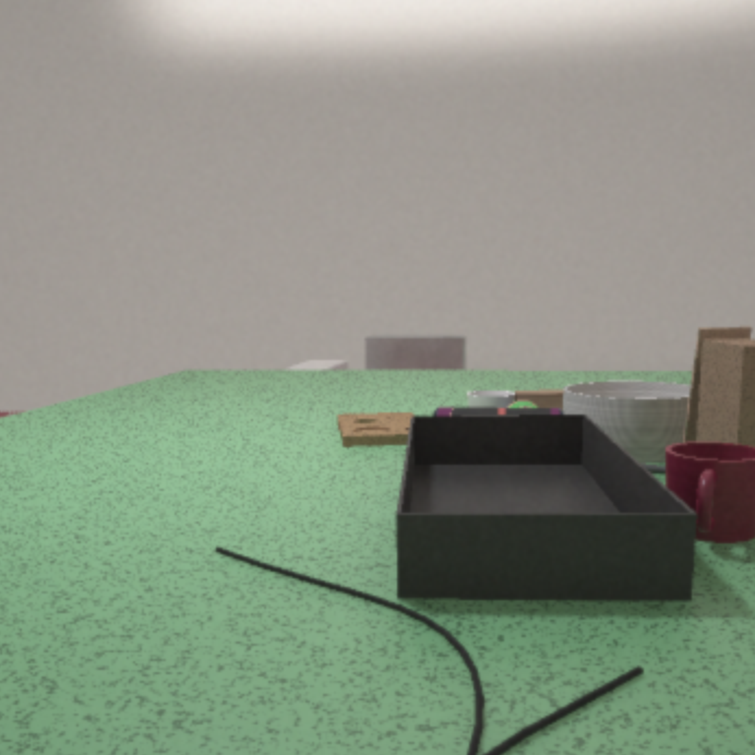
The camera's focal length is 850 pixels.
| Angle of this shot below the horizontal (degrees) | 7° |
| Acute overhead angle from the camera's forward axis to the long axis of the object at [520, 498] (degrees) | 4° |
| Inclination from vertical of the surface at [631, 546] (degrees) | 0° |
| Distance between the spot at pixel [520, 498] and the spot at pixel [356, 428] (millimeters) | 332 mm |
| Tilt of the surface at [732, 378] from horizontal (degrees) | 90° |
